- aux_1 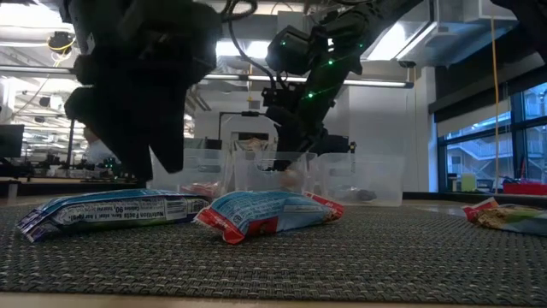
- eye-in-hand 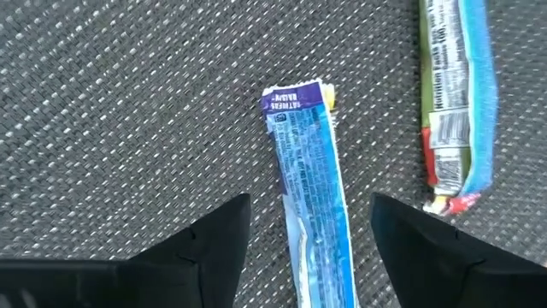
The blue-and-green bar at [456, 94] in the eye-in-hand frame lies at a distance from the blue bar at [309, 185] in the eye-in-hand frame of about 8.2 cm.
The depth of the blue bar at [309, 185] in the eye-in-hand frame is 12.0 cm.
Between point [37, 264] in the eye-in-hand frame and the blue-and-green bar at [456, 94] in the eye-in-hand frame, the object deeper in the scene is the blue-and-green bar at [456, 94] in the eye-in-hand frame.
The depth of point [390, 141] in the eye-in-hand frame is 14.6 cm.
